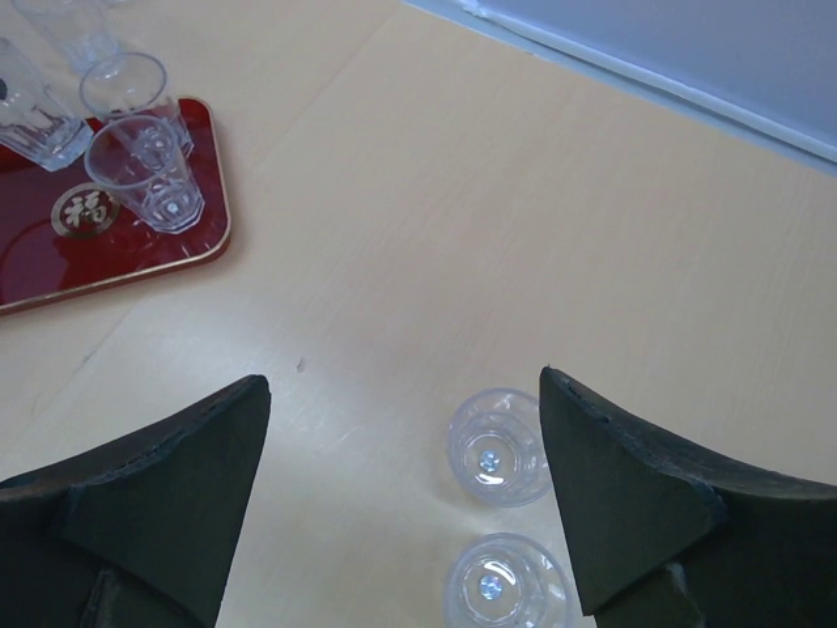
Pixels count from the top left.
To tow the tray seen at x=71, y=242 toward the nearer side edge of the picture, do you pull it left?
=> Yes
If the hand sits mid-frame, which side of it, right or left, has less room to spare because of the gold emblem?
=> Left
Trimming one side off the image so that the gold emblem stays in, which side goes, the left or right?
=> Right
